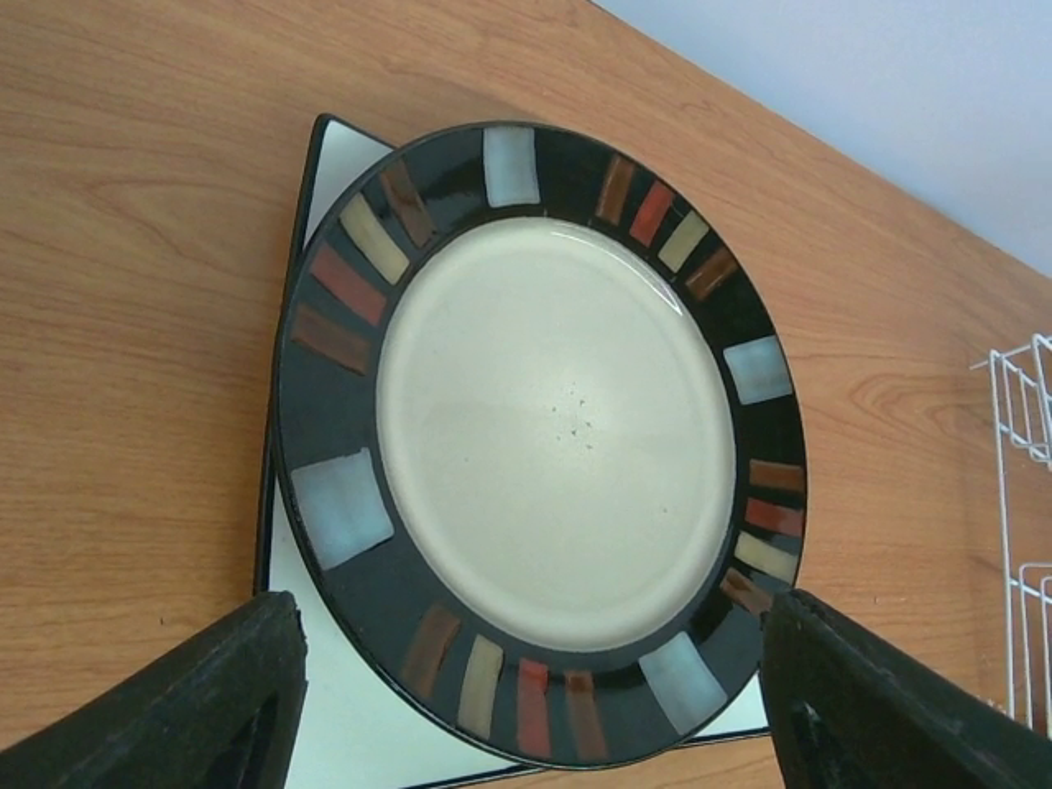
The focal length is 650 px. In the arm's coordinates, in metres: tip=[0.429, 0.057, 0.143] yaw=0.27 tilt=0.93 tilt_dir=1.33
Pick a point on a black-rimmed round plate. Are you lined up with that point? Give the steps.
Black-rimmed round plate: pixel (543, 475)
Where the gripper would land, going straight down: (347, 628)
Gap right in the image: about 0.070 m
Gap up in the image: about 0.050 m
Image right, in the arm's axes = (cos(yaw), sin(yaw)) = (cos(0.27), sin(0.27)) = (0.964, 0.267)
Image up, in the arm's axes = (-sin(yaw), cos(yaw)) = (-0.267, 0.964)
Move = gap right * image right + gap up * image up = 0.070 * (0.964, 0.267) + 0.050 * (-0.267, 0.964) = (0.054, 0.067) m
New position = tip + move = (0.429, 0.057) + (0.054, 0.067) = (0.483, 0.124) m
Distance to move = sqrt(0.054^2 + 0.067^2) = 0.086 m
Lined up (within 0.02 m)? 0.086 >= 0.02, so no
